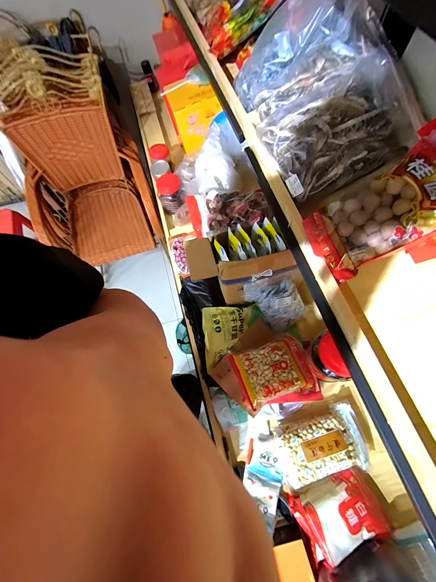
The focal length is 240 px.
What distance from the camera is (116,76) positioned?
139.9 cm

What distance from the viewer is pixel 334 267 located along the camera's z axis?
0.438 m

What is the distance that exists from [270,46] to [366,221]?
0.502 m

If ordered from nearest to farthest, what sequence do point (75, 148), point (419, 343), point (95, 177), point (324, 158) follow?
point (419, 343), point (324, 158), point (75, 148), point (95, 177)

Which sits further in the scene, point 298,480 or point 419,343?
point 298,480

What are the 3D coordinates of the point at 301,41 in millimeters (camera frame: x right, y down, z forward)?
(181, -544, 531)

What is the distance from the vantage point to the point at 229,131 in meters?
1.001

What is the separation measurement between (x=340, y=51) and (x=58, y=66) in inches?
42.16

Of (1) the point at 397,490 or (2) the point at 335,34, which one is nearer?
(2) the point at 335,34

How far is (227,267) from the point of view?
61.7 cm

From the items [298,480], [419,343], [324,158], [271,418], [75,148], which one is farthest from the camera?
[75,148]

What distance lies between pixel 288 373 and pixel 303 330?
0.228m

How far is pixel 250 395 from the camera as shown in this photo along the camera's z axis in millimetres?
607

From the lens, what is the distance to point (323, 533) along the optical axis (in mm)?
538

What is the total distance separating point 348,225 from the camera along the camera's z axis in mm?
425

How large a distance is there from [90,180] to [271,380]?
4.149 ft

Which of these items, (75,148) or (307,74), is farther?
(75,148)

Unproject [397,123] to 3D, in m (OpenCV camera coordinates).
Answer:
(0.358, -0.334, 0.487)

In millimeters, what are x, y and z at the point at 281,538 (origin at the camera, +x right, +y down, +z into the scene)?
(149, 581, 573)

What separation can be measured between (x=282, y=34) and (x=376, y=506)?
1.136 m

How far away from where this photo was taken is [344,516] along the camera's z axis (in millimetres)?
553

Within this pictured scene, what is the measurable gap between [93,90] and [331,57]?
2.810ft

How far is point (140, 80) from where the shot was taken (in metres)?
1.356
